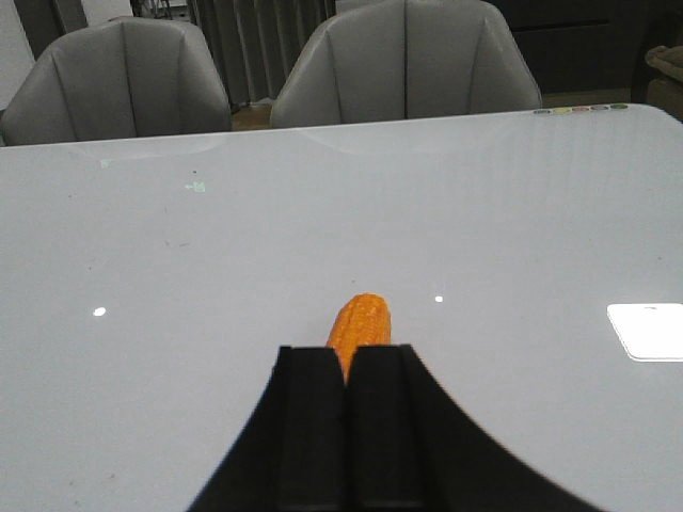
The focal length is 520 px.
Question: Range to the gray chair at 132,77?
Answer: About 117.0 centimeters.

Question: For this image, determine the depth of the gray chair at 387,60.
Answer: About 99.0 centimeters.

